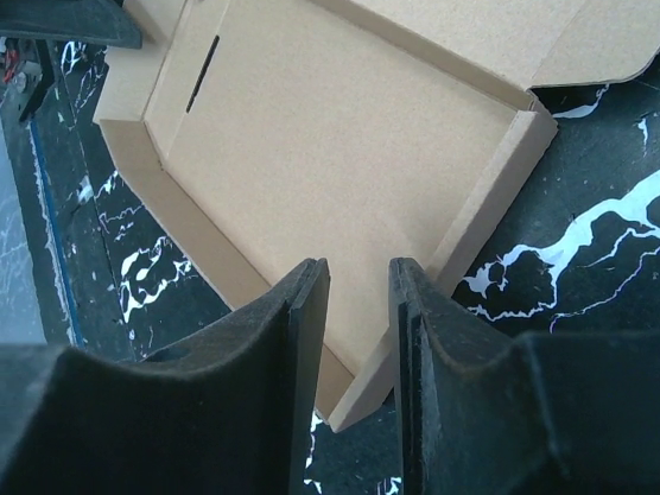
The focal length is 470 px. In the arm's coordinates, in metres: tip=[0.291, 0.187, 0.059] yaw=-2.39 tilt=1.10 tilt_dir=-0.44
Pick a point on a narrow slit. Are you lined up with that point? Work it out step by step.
Narrow slit: at (215, 43)
Going straight down, the gripper lands at: (423, 265)
Error right in the picture: about -0.131 m
Error up in the picture: about 0.125 m
Picture right, in the arm's axes = (cos(yaw), sin(yaw)) = (cos(-2.39), sin(-2.39)) = (-0.731, -0.683)
Picture up, in the arm's axes = (-sin(yaw), cos(yaw)) = (0.683, -0.731)
Move = error right * picture right + error up * picture up = -0.131 * (-0.731, -0.683) + 0.125 * (0.683, -0.731) = (0.181, -0.002) m
New position = tip + move = (0.291, 0.187) + (0.181, -0.002) = (0.472, 0.185) m
Distance to move = sqrt(0.181^2 + (-0.002)^2) = 0.181 m
Lined up (within 0.02 m)? 0.181 >= 0.02, so no
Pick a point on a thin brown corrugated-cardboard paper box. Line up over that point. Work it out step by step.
Thin brown corrugated-cardboard paper box: at (323, 97)
Going straight down, the gripper lands at: (423, 265)
Error right in the picture: about -0.049 m
Error up in the picture: about 0.077 m
Picture right, in the arm's axes = (cos(yaw), sin(yaw)) = (cos(-2.39), sin(-2.39)) = (-0.731, -0.683)
Picture up, in the arm's axes = (-sin(yaw), cos(yaw)) = (0.683, -0.731)
Move = error right * picture right + error up * picture up = -0.049 * (-0.731, -0.683) + 0.077 * (0.683, -0.731) = (0.088, -0.023) m
New position = tip + move = (0.291, 0.187) + (0.088, -0.023) = (0.379, 0.164) m
Distance to move = sqrt(0.088^2 + (-0.023)^2) = 0.091 m
Already lined up (within 0.02 m)? 0.091 >= 0.02, so no
